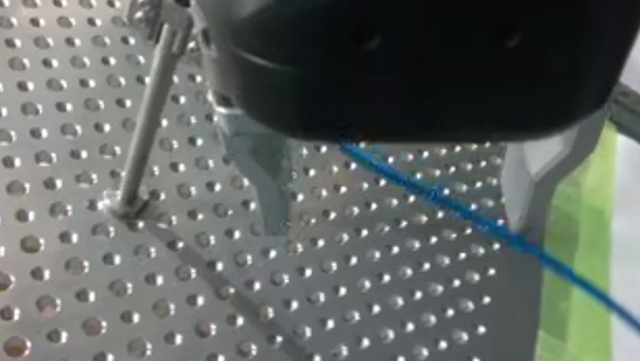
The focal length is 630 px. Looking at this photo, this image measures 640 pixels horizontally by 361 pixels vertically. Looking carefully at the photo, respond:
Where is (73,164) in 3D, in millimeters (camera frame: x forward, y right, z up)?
(298, -113, 7)

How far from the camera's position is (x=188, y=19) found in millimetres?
207

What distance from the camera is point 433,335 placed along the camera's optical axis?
320 millimetres

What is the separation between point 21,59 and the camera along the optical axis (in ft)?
1.05

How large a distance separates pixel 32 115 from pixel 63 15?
6.7cm

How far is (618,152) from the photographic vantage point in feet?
1.53

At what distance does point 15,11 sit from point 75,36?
0.03 meters

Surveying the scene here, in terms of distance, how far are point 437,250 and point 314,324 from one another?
92 millimetres

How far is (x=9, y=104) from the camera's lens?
0.994 ft

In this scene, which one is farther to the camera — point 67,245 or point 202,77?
point 202,77

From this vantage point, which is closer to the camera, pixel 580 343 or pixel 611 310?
pixel 580 343

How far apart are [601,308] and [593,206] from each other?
0.08 m

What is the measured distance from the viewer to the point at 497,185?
0.40 meters

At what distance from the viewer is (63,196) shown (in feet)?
0.94

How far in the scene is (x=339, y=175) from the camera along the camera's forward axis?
35.6 centimetres

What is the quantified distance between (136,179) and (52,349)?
0.249 ft

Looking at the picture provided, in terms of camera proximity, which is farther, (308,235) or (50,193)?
(308,235)

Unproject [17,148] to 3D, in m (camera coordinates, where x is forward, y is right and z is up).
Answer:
(0.292, -0.135, 0.014)

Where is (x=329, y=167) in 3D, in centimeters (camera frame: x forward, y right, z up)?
(35.7, 0.5, 0.8)

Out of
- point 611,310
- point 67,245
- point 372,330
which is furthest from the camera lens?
point 611,310

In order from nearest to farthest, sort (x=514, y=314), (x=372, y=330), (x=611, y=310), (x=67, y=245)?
(x=67, y=245) < (x=372, y=330) < (x=514, y=314) < (x=611, y=310)

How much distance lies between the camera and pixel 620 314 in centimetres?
38.0

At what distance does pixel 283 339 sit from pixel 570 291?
18.8 cm
